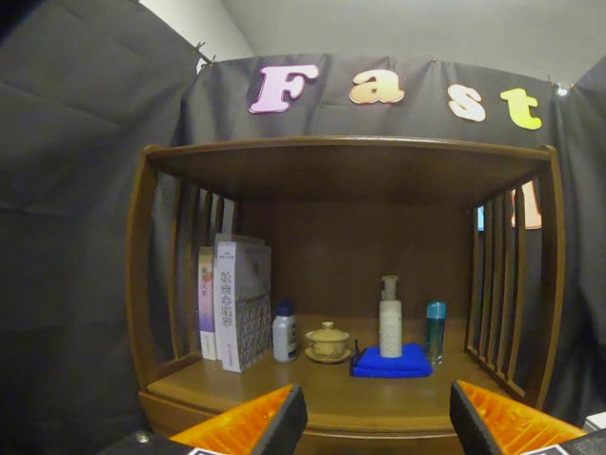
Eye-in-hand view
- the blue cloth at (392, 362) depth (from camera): 47cm
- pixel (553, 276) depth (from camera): 25cm
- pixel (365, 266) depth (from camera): 65cm
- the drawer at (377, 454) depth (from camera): 27cm
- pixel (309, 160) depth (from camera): 40cm
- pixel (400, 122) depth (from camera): 105cm
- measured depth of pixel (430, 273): 61cm
